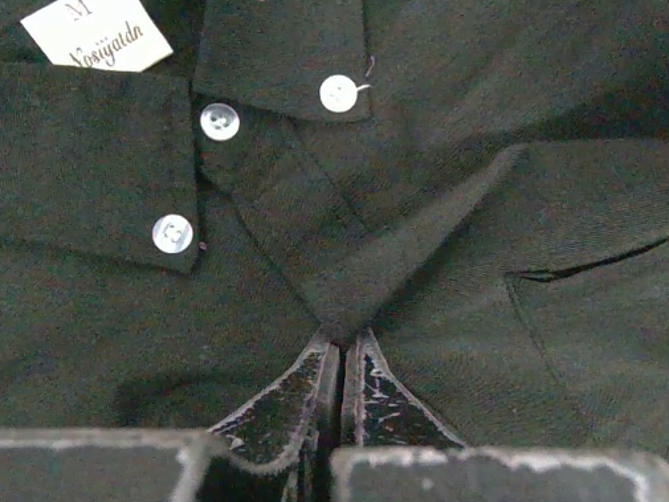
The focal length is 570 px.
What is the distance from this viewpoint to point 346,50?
0.586ft

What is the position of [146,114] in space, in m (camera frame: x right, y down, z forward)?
(-0.054, -0.039, 0.169)

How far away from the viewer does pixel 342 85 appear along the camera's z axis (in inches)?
6.99

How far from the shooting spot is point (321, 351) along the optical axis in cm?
11.8

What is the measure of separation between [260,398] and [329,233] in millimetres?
86

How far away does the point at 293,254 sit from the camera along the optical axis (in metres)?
0.174

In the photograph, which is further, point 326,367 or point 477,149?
point 477,149

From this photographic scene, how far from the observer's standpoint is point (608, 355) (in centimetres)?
18.0

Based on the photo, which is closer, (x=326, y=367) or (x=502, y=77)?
(x=326, y=367)

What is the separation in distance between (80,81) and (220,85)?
0.038m

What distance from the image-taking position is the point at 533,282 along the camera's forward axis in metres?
0.181

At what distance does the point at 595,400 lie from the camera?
178mm

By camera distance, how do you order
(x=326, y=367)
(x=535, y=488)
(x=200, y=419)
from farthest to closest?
(x=200, y=419) > (x=326, y=367) > (x=535, y=488)

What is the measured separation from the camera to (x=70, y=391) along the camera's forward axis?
0.549 ft

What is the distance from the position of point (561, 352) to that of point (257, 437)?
0.432 ft

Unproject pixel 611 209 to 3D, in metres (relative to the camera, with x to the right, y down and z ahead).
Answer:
(0.090, -0.013, 0.180)

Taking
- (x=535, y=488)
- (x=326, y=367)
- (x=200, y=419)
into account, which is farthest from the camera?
(x=200, y=419)

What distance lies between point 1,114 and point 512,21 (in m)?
0.155

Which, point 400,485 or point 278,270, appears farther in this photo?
point 278,270

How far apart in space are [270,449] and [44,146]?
0.427 ft

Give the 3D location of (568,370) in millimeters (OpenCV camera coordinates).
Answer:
(75, 38, 177)

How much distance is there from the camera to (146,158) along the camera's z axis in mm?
170

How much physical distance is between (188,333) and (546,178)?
0.393 feet
